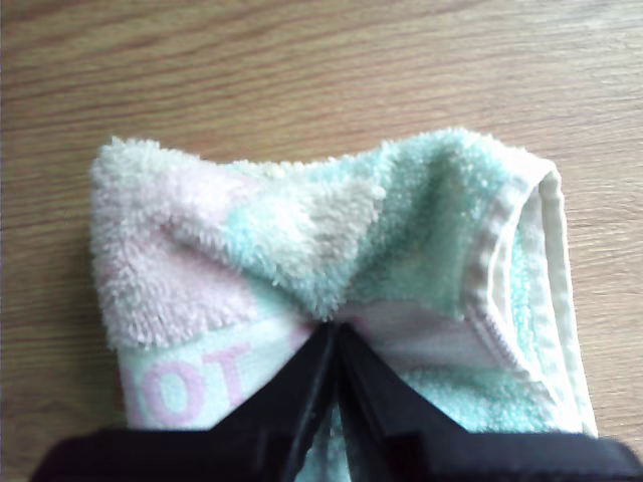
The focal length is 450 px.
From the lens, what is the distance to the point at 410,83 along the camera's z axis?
0.129 metres

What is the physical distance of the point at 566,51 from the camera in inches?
5.18

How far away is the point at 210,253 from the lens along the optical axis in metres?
0.112

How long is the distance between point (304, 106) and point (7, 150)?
0.268 feet

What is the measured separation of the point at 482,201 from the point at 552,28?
66mm

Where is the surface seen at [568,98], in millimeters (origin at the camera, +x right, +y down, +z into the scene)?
(69, -42, 132)

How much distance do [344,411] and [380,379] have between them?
0.023 meters

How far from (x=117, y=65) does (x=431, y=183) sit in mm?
91

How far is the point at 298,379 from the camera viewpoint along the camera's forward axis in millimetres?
95

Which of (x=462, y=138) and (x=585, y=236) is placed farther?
(x=585, y=236)

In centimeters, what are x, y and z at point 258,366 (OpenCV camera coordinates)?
(-1.8, 3.2, 11.8)

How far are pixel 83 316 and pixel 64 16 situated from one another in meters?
0.082

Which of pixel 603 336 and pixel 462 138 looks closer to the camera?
pixel 462 138

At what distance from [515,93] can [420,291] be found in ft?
0.214

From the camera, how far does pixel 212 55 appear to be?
0.126m

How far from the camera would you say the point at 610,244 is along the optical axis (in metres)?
0.133

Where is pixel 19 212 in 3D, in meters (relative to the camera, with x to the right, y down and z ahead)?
(-0.084, -0.008, 0.124)

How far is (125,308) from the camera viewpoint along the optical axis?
0.355 ft

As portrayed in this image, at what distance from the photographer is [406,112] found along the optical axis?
0.424 feet

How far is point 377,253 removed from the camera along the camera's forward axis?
11.9 centimetres
